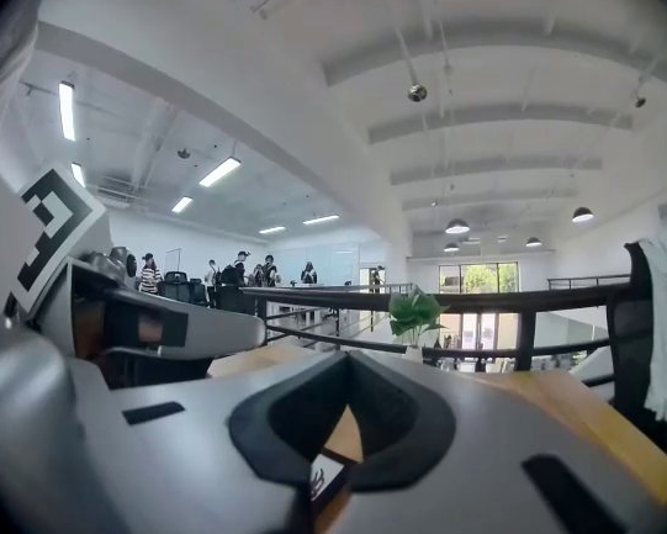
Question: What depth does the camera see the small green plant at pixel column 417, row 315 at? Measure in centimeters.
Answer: 41.1 cm from the camera.

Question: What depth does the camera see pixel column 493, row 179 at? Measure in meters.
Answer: 3.222 m.

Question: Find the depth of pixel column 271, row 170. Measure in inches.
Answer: I'd say 150.1 in.

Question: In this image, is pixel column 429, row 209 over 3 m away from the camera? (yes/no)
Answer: yes

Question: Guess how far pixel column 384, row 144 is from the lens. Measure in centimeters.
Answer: Roughly 302.6 cm.

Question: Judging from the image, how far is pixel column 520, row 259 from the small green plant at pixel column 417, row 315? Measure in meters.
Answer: ~6.840 m

